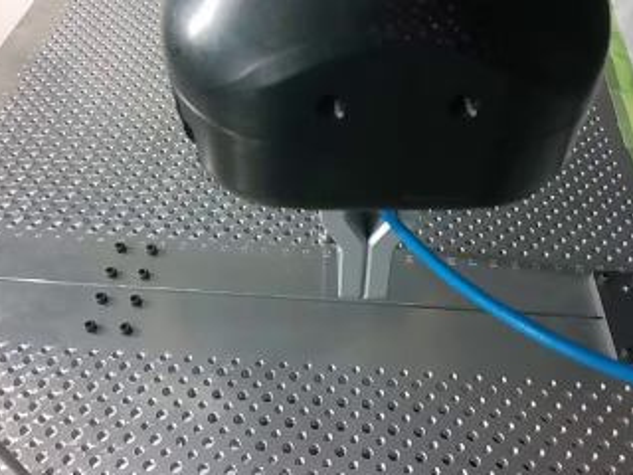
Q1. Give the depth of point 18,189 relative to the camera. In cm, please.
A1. 63.2 cm

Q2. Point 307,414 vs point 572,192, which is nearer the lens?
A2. point 307,414

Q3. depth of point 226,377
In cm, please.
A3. 48.8 cm

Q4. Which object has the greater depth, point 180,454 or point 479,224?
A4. point 479,224

